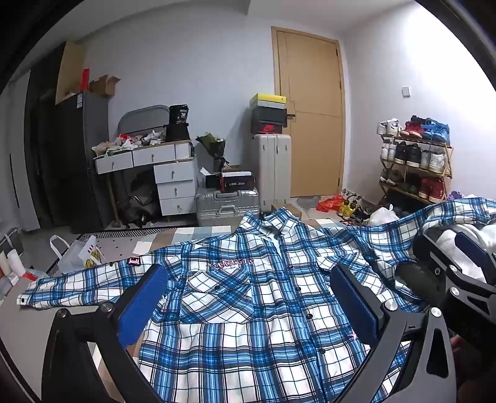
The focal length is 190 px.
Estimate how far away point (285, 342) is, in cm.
24.5
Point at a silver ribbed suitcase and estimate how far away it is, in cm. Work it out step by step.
Location: (216, 207)
Edge pixels: (196, 205), (259, 205)
Size in pixels = 259 − 196 = 63 px
Physical size ≈ 45.1 cm
Depth = focal length × physical size ÷ size in pixels = 190 × 45.1 ÷ 63 = 136.0 cm
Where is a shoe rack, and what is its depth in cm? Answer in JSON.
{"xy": [391, 139], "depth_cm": 111.4}
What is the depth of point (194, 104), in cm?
162.8
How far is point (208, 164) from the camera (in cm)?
176.1
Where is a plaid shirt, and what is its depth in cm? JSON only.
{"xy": [248, 321], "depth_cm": 28.9}
